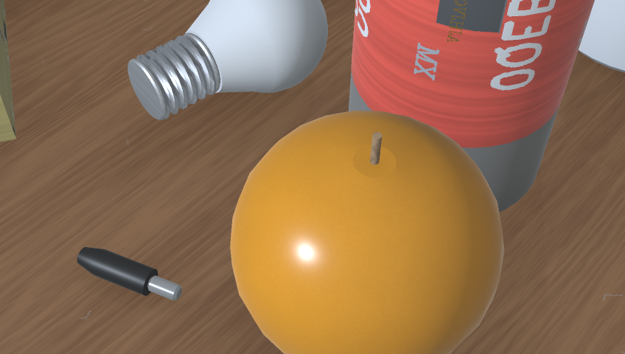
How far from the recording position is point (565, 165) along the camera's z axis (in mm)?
333

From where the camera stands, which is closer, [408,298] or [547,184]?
[408,298]

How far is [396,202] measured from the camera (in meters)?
0.225

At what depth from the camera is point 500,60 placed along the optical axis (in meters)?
0.255

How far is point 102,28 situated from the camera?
0.381 m

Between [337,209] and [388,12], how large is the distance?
6.9 cm

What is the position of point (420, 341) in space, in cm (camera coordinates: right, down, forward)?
(2.9, 4.4, 23.1)

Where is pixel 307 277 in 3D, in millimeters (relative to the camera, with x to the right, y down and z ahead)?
(-1, 26, 225)

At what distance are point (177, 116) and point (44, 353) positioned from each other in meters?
0.112

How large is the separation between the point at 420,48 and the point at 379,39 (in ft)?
0.056

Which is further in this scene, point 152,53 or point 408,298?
point 152,53

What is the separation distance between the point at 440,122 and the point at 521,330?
75mm

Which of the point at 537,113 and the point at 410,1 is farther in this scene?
the point at 537,113

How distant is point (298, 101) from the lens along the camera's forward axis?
353 mm

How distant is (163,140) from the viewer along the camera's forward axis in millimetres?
338

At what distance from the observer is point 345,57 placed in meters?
0.371

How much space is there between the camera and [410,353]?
23.3 cm
